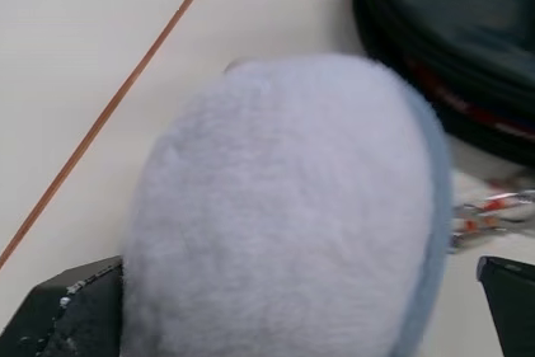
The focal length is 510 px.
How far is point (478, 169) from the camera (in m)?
0.140
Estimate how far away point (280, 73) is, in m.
0.092
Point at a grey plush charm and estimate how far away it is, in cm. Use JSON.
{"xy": [278, 254], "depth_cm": 7.6}
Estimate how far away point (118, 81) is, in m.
0.182
